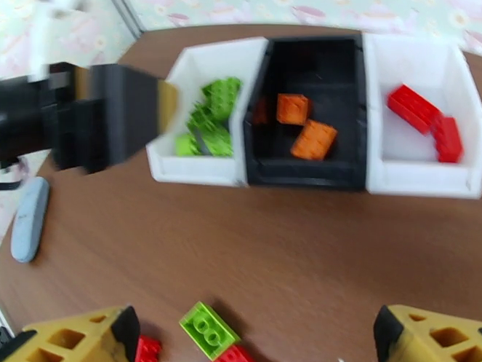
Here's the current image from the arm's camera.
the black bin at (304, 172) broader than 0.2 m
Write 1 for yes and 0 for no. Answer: 0
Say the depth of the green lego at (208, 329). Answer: 25.0 cm.
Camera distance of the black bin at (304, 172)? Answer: 29.0 cm.
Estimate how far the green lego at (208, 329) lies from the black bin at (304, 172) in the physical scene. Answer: 17.4 cm.
